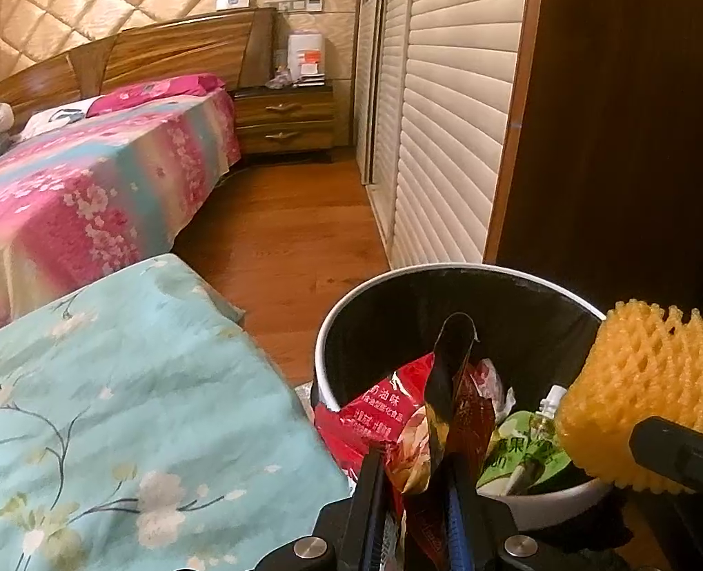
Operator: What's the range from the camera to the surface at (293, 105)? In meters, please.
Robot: 2.049 meters
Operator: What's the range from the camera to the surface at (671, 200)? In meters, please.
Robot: 0.403 meters
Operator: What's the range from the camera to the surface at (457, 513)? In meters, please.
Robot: 0.080 meters
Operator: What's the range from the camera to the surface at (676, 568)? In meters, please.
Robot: 0.433 meters
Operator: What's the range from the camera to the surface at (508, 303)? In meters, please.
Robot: 0.303 meters
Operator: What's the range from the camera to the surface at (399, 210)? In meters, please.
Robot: 1.170 meters
